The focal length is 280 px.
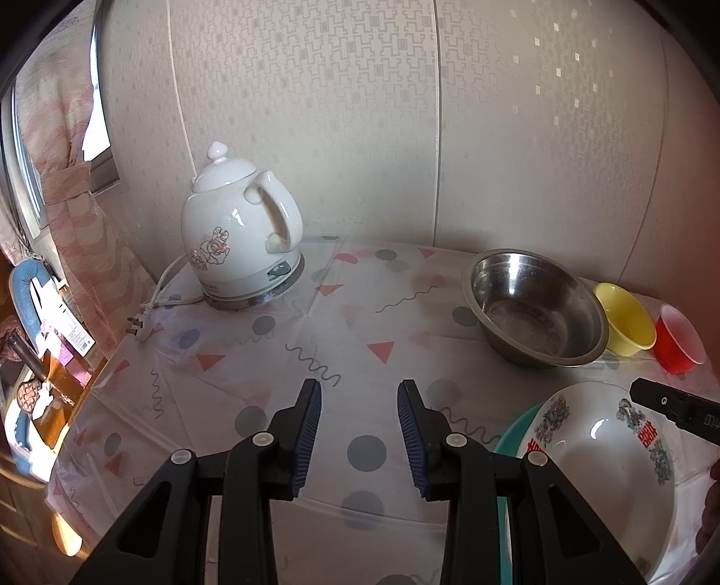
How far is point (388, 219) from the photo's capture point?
39.7cm

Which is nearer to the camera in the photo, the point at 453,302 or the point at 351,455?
the point at 351,455

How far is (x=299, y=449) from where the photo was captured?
77 mm

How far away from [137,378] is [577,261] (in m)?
0.678

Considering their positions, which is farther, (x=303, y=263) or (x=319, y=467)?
(x=303, y=263)

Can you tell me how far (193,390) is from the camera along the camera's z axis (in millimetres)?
243

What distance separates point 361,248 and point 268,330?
7.48 inches

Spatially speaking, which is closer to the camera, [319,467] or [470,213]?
[319,467]

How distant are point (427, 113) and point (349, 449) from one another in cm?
38.0

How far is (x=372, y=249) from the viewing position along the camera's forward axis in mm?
401

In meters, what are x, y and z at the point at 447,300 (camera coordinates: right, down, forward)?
(0.106, -0.016, 0.316)

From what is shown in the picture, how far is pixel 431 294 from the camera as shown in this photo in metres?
0.325

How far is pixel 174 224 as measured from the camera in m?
0.459

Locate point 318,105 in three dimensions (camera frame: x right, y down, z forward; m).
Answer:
(-0.053, -0.276, 0.287)

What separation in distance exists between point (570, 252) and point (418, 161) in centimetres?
29.3

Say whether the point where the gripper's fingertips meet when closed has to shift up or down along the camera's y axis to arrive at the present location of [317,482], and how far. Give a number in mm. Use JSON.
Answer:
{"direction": "down", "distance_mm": 94}

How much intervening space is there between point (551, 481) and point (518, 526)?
16 millimetres

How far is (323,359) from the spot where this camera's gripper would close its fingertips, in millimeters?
140

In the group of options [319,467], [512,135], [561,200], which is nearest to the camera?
[319,467]

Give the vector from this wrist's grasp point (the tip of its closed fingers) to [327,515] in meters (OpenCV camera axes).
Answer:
(-0.022, 0.111, 0.032)

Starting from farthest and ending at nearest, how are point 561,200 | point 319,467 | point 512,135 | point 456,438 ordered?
point 561,200 > point 512,135 > point 319,467 > point 456,438

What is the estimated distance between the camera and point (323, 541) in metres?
0.144

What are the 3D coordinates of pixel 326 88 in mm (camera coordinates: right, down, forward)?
(-42, -292, 268)

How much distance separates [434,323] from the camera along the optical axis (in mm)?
292

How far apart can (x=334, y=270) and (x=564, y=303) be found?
30.3 centimetres

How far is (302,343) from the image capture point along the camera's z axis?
282 millimetres

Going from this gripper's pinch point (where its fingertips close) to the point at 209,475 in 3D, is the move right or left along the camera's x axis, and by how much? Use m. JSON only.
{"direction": "left", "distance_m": 0.044}
